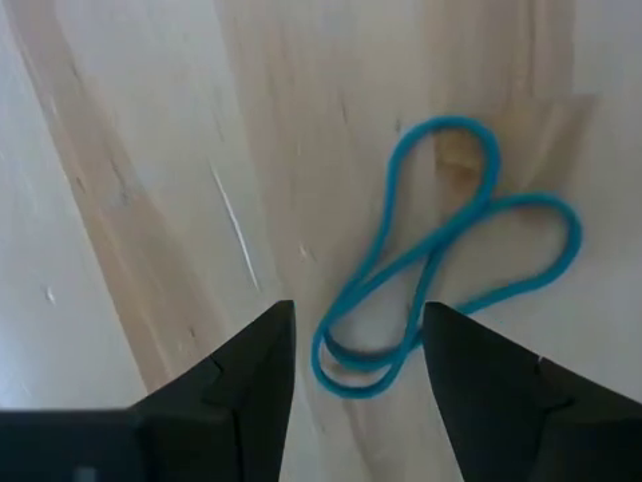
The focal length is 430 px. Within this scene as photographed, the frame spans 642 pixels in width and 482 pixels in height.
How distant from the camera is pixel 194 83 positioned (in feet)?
0.326

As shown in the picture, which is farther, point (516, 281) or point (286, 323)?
point (516, 281)

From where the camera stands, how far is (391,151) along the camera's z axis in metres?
0.104

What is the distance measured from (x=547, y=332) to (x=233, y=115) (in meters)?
0.102

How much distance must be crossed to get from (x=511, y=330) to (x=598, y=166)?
48 millimetres

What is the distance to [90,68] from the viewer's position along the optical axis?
98 millimetres

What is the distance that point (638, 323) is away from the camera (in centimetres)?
11.9

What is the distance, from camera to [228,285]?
0.115 meters

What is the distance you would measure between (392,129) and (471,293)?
4.9cm

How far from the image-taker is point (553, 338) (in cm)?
12.1

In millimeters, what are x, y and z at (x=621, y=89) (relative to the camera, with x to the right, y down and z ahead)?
(70, -35, 100)

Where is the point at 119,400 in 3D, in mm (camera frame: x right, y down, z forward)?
(-60, 47, 127)

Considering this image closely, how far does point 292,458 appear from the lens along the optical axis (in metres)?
0.134

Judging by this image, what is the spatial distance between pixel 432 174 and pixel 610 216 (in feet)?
0.157

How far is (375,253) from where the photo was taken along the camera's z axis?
4.39 inches

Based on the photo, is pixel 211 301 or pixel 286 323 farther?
pixel 211 301

